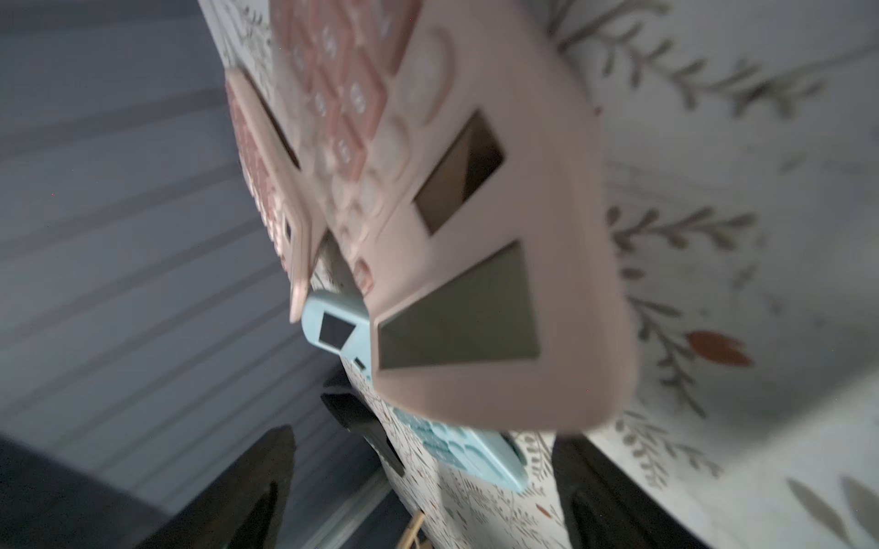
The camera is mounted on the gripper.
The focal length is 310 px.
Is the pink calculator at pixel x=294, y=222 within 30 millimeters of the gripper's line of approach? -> No
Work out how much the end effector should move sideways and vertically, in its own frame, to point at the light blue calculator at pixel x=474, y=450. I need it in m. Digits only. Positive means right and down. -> (0.024, 0.062)
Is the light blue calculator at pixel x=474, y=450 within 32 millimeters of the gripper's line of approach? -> No
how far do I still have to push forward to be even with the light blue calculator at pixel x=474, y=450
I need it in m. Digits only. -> 0.042
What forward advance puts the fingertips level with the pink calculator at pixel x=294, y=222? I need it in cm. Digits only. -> 10.9
